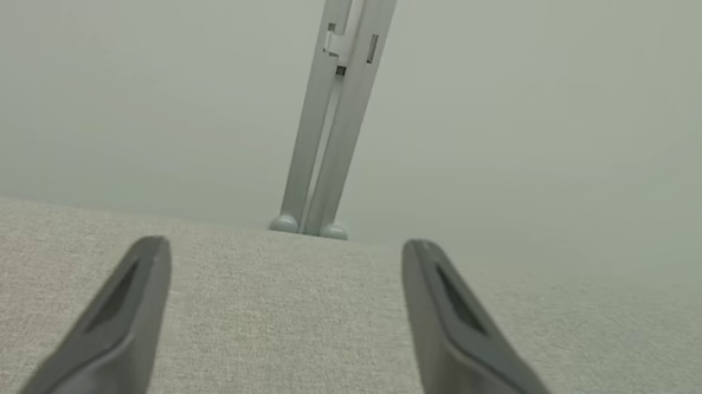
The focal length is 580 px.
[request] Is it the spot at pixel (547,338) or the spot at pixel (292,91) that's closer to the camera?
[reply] spot at pixel (547,338)
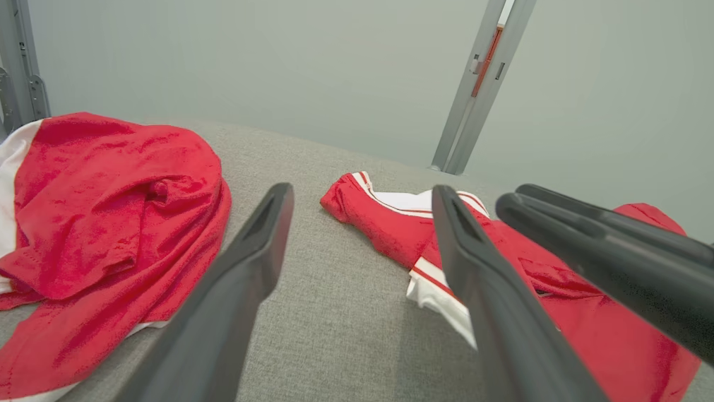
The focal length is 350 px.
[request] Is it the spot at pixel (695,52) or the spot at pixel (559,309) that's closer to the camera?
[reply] spot at pixel (559,309)
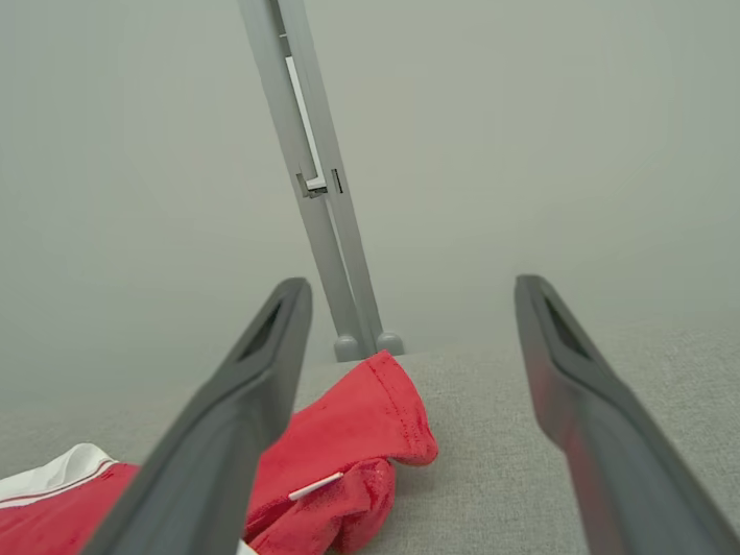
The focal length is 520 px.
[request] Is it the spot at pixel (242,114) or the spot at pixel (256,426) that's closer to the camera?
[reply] spot at pixel (256,426)
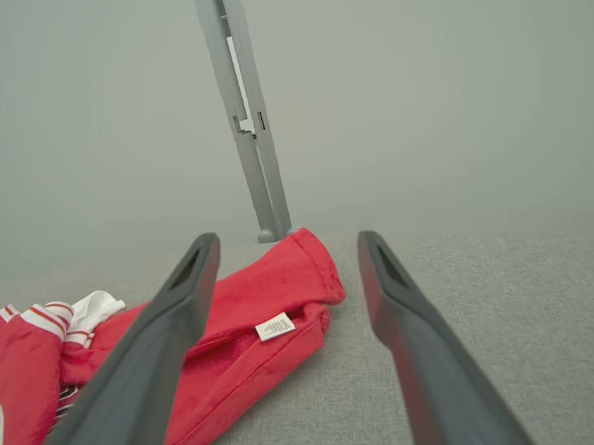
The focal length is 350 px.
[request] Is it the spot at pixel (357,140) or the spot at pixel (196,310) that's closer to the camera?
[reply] spot at pixel (196,310)
